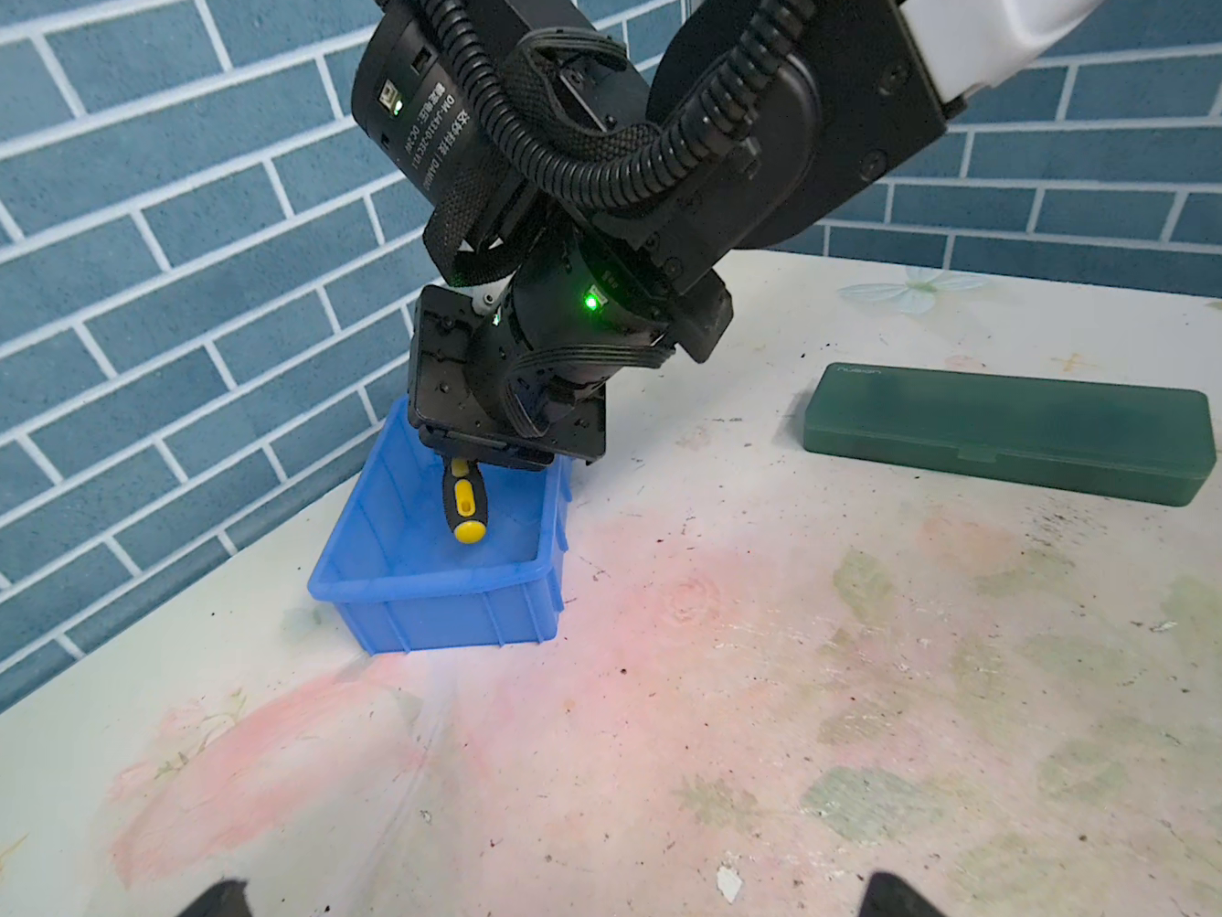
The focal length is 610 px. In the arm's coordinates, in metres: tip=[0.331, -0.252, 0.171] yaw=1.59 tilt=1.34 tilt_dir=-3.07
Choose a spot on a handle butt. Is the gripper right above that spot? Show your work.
Handle butt: pixel (463, 504)
Spot straight below the gripper: below the picture
Offset right in the picture ~ -0.072 m
Offset up in the picture ~ 0.218 m
Picture right, in the arm's axes = (cos(yaw), sin(yaw)) = (cos(1.59), sin(1.59)) = (-0.019, 1.000)
Picture up, in the arm's axes = (-sin(yaw), cos(yaw)) = (-1.000, -0.019)
Move = offset right * picture right + offset up * picture up = -0.072 * (-0.019, 1.000) + 0.218 * (-1.000, -0.019) = (-0.217, -0.076) m
New position = tip + move = (0.331, -0.252) + (-0.217, -0.076) = (0.114, -0.328) m
Distance to move = sqrt((-0.217)**2 + (-0.076)**2) = 0.230 m
Lined up (within 0.02 m)? 0.230 >= 0.02, so no
